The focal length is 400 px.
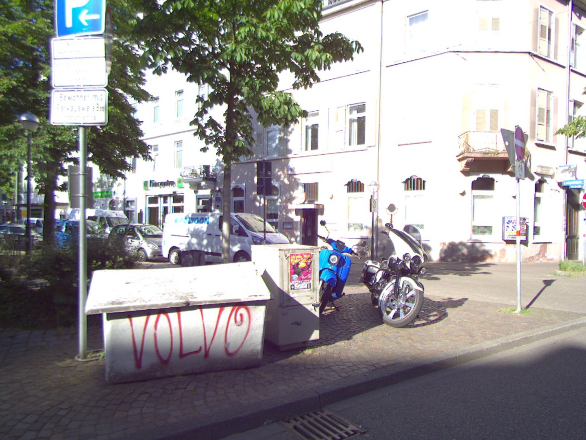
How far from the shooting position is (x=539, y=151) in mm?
19523

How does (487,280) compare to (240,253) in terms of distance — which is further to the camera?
(240,253)

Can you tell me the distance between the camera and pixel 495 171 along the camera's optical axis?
18.8 m

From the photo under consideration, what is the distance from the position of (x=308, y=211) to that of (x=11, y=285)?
63.9 feet

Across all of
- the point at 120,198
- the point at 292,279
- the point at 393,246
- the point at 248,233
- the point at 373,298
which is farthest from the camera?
the point at 120,198

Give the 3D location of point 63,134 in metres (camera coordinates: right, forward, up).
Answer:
(-7.42, 13.04, 2.66)

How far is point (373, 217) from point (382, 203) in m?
0.83

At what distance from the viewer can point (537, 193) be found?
792 inches

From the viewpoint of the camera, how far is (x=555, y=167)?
20.1m

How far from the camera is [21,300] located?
5664 millimetres

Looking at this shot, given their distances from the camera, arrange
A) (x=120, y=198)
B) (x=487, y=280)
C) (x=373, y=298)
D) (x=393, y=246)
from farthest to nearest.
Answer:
(x=120, y=198), (x=487, y=280), (x=373, y=298), (x=393, y=246)

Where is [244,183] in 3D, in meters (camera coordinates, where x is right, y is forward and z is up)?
(-3.21, 26.41, 2.30)

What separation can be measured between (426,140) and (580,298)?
474 inches

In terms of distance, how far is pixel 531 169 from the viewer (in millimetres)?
19158

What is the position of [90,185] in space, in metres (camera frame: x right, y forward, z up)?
(-19.01, 37.74, 3.08)

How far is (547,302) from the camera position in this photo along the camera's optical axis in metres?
8.15

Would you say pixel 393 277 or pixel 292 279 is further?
pixel 393 277

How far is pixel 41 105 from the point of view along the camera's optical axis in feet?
11.9

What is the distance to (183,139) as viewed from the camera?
98.7 feet

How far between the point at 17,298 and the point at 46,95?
10.7 ft

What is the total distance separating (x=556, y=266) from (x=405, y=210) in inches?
289

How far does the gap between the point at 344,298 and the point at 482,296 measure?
347 centimetres

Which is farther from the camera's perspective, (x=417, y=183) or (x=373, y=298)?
(x=417, y=183)
